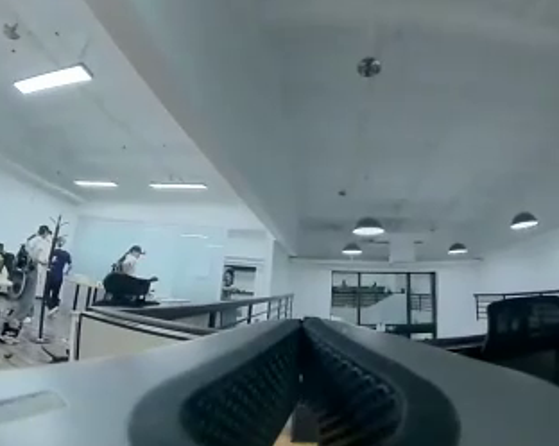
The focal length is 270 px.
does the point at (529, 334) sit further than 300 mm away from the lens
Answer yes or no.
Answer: yes
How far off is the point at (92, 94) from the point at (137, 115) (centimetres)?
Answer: 77.9 cm
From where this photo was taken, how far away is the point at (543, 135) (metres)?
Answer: 2.973 m
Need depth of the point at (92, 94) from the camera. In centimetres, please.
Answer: 343.1 cm
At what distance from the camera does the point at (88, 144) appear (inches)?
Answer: 189.2 in
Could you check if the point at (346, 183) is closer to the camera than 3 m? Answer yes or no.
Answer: no
